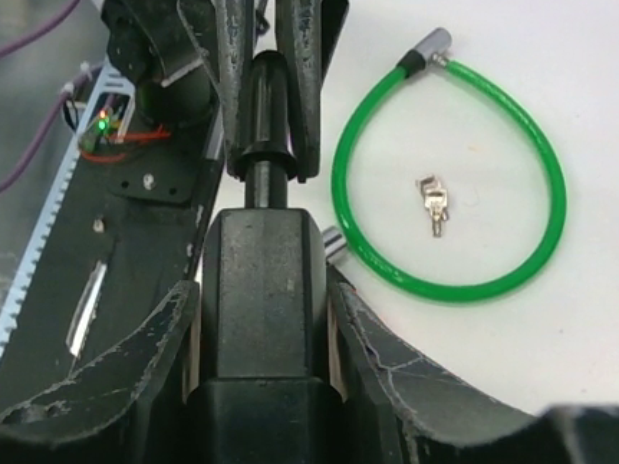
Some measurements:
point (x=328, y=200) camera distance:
49.9cm.
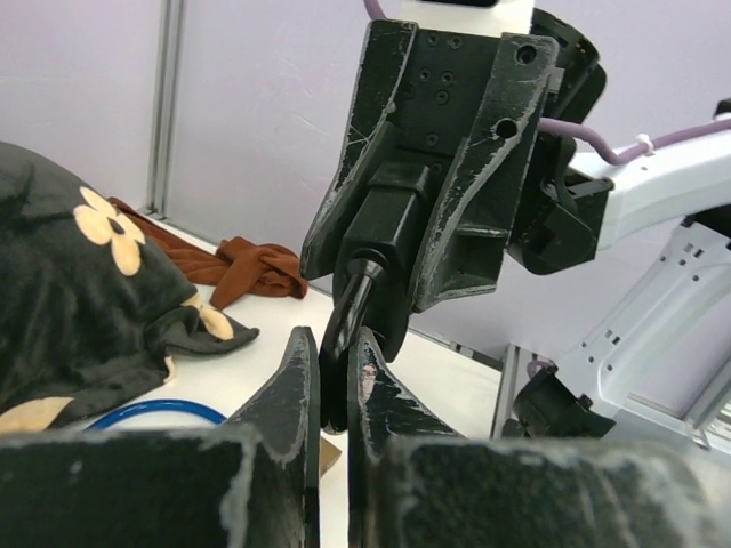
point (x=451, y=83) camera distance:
20.7cm.
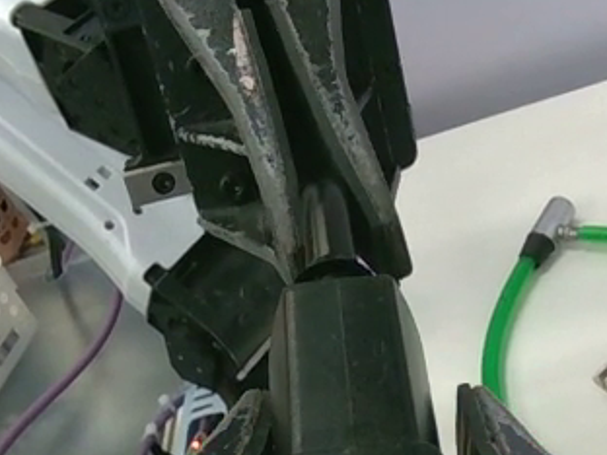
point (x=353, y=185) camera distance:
15.7cm.
